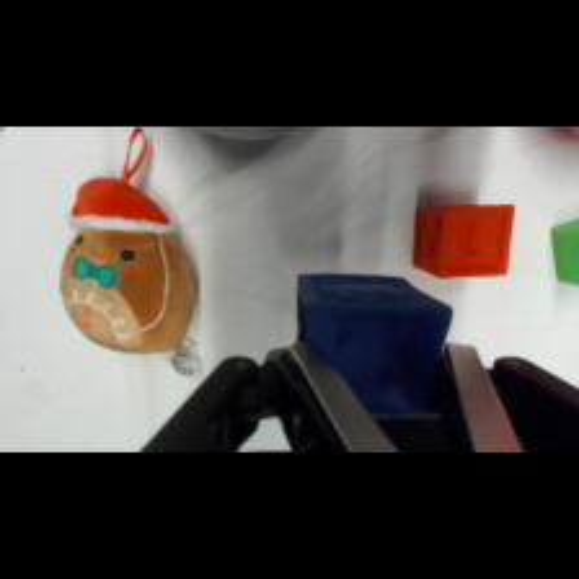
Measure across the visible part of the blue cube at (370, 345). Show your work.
True size ≈ 5.0 cm
Opposite edges: (307, 343), (441, 348)
Size in the image = sqrt((441 - 307)^2 + (348 - 343)^2) = 134 px
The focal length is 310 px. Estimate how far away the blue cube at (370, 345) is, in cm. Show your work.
Distance from the camera = focal length * true size / size in the image = 310 * 5.0 / 134 = 11.6 cm
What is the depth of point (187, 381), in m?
0.32
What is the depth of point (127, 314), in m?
0.22
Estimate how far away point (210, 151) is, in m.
0.27
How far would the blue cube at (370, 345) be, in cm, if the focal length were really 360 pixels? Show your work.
Distance from the camera = focal length * true size / size in the image = 360 * 5.0 / 134 = 13.4 cm
